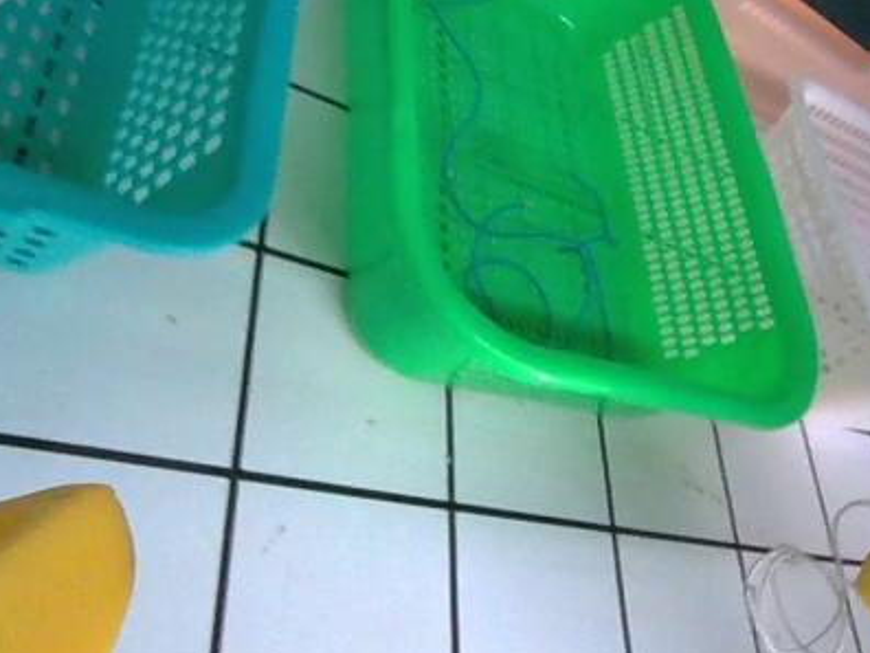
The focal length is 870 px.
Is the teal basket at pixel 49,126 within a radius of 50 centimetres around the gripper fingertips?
yes
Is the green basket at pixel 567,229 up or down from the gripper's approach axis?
down
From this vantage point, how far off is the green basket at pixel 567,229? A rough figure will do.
about 52 centimetres
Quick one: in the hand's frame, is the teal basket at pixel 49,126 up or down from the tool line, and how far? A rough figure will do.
down 5 centimetres
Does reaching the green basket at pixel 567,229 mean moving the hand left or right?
right
